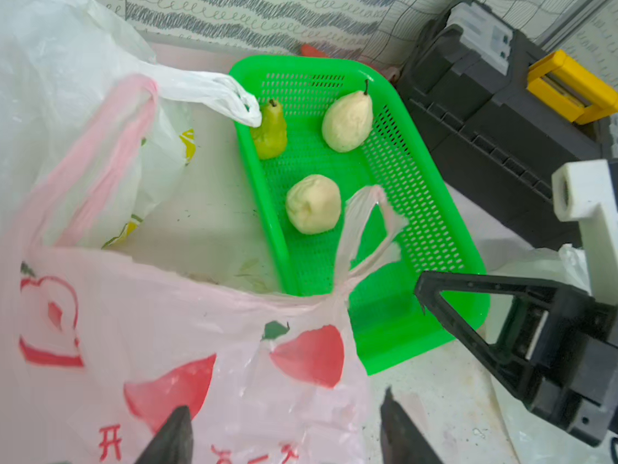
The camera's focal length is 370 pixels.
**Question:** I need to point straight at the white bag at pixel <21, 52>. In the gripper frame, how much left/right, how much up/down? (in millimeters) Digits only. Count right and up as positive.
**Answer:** [-183, 66]

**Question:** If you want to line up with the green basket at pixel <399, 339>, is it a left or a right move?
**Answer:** right

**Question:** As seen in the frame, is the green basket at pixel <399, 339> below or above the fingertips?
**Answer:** above

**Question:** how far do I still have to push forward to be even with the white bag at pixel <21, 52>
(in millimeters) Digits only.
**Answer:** 213

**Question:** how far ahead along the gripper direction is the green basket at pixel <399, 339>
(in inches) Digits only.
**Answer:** 9.3

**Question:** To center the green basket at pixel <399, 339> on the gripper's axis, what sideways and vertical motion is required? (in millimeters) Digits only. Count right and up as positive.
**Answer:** [121, -205]

